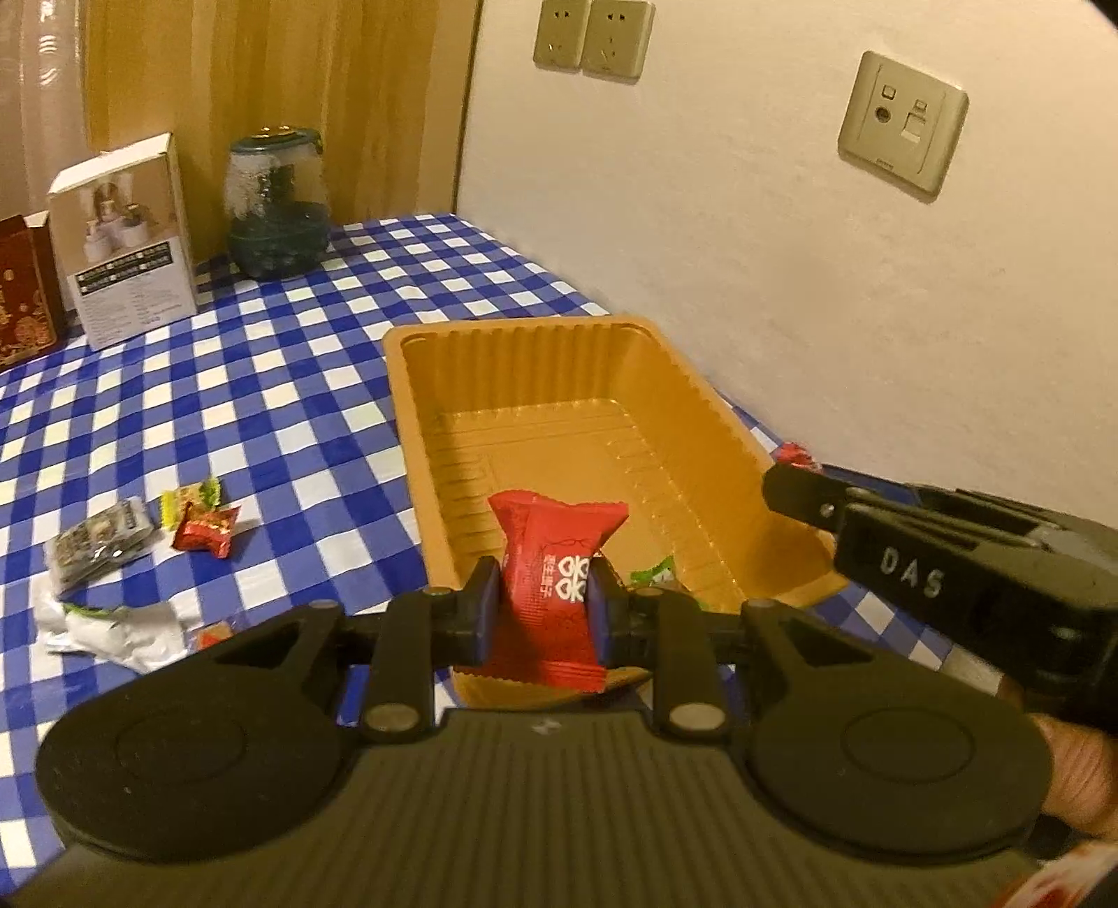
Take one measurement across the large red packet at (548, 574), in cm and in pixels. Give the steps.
Real span ≈ 5.6 cm
Opposite edges: (534, 683), (559, 501)
Apparent span = √((559 - 534)² + (683 - 501)²) = 184 px
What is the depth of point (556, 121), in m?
0.513
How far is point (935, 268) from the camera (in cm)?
27.1
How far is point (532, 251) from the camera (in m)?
0.624
